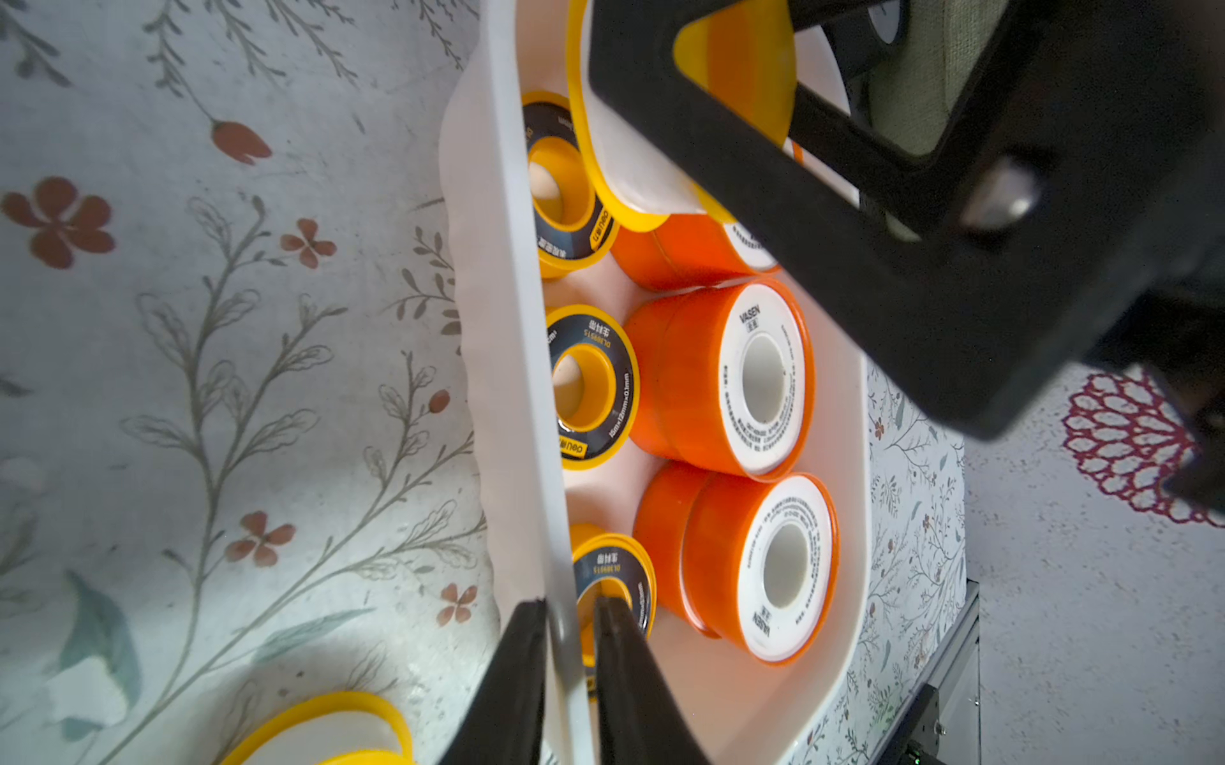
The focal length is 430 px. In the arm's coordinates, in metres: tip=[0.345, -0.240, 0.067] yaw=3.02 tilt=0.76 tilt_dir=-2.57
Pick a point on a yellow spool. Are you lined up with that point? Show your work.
Yellow spool: at (614, 569)
Spot straight below the gripper: (485, 544)
Offset right in the picture: about 0.041 m
Offset up in the picture: about -0.013 m
Picture right, in the arm's axes = (cos(yaw), sin(yaw)) = (cos(3.02), sin(3.02)) = (-0.993, 0.121)
Picture up, in the arm's axes = (-sin(yaw), cos(yaw)) = (-0.121, -0.993)
Move = offset right * picture right + offset up * picture up = 0.041 * (-0.993, 0.121) + (-0.013) * (-0.121, -0.993) = (-0.039, 0.018) m
Target = tip + move = (0.345, -0.240) + (-0.039, 0.018) = (0.306, -0.222) m
Length of the move = sqrt((-0.039)^2 + 0.018^2) = 0.043 m
Lined up (within 0.02 m)? 0.043 >= 0.02, so no
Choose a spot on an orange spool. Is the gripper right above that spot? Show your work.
Orange spool: at (721, 343)
Spot straight below the gripper: (485, 544)
Offset right in the picture: about 0.066 m
Offset up in the picture: about 0.060 m
Picture right, in the arm's axes = (cos(yaw), sin(yaw)) = (cos(3.02), sin(3.02)) = (-0.993, 0.121)
Picture up, in the arm's axes = (-sin(yaw), cos(yaw)) = (-0.121, -0.993)
Move = offset right * picture right + offset up * picture up = 0.066 * (-0.993, 0.121) + 0.060 * (-0.121, -0.993) = (-0.073, -0.052) m
Target = tip + move = (0.345, -0.240) + (-0.073, -0.052) = (0.272, -0.292) m
Length of the move = sqrt((-0.073)^2 + (-0.052)^2) = 0.090 m
Lined up (within 0.02 m)? 0.090 >= 0.02, so no
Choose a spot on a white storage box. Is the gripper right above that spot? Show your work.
White storage box: at (750, 707)
Spot straight below the gripper: (485, 544)
Offset right in the picture: about 0.089 m
Offset up in the picture: about -0.067 m
Picture right, in the arm's axes = (cos(yaw), sin(yaw)) = (cos(3.02), sin(3.02)) = (-0.993, 0.121)
Picture up, in the arm's axes = (-sin(yaw), cos(yaw)) = (-0.121, -0.993)
Move = offset right * picture right + offset up * picture up = 0.089 * (-0.993, 0.121) + (-0.067) * (-0.121, -0.993) = (-0.080, 0.077) m
Target = tip + move = (0.345, -0.240) + (-0.080, 0.077) = (0.265, -0.163) m
Length of the move = sqrt((-0.080)^2 + 0.077^2) = 0.111 m
Lined up (within 0.02 m)? 0.111 >= 0.02, so no
